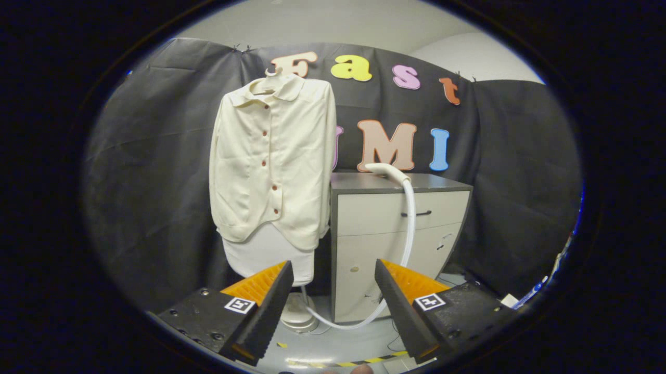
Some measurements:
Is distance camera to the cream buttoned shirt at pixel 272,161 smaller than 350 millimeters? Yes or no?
no

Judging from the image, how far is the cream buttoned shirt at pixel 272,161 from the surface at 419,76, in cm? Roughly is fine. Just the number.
104

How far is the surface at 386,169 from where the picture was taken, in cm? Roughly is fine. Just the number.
58

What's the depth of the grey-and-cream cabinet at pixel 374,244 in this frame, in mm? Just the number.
499

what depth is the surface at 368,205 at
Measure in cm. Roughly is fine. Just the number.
46

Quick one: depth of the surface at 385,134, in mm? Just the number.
811

